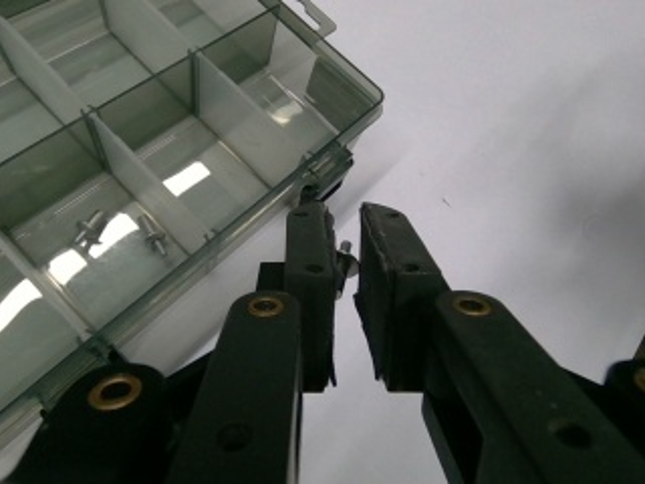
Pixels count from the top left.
Depth estimate for the spot at (230, 103), please.
7.0 inches
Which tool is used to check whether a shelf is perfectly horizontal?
A spirit level
Range to the box @ (220, 103)?
7.2 inches
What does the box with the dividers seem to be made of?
It seems to be made of clear, grey-tinted plastic.
the spot at (222, 353) vs the spot at (494, 45), which is further away
the spot at (494, 45)
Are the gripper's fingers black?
Yes, they are black.
Between the spot at (269, 55) and the box @ (220, 103), how far is it?
1.9 inches
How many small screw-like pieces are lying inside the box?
There are two small screw-like pieces inside the box.
